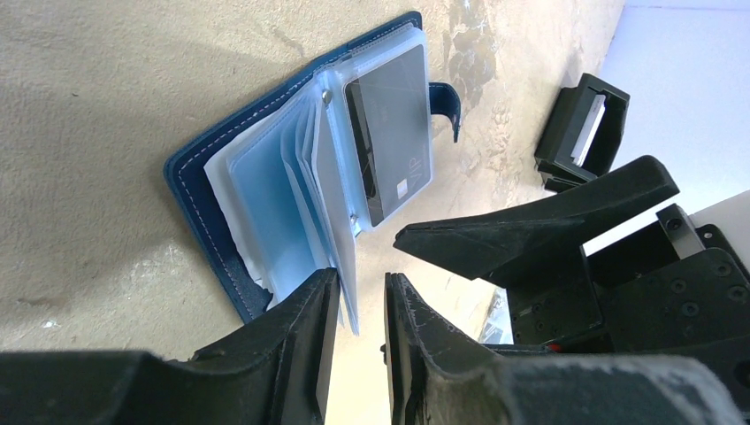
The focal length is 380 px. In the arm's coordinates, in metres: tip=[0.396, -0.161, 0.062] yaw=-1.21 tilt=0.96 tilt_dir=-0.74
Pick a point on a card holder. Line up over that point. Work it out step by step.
Card holder: at (261, 257)
Going straight down, the gripper lands at: (289, 243)
Error right in the image ≈ -0.013 m
Error up in the image ≈ -0.001 m
Image right, in the arm's axes = (cos(yaw), sin(yaw)) = (cos(-1.21), sin(-1.21)) = (0.353, -0.936)
Image up, in the arm's axes = (-sin(yaw), cos(yaw)) = (0.936, 0.353)
Move = error right × image right + error up × image up = -0.013 × (0.353, -0.936) + (-0.001) × (0.936, 0.353) = (-0.006, 0.012) m
Goal = tip + move = (0.396, -0.161) + (-0.006, 0.012) = (0.390, -0.149) m
Length of the move = √((-0.006)² + 0.012²) = 0.013 m
Lined up before the move (within 0.02 m)? 0.013 < 0.02, so yes
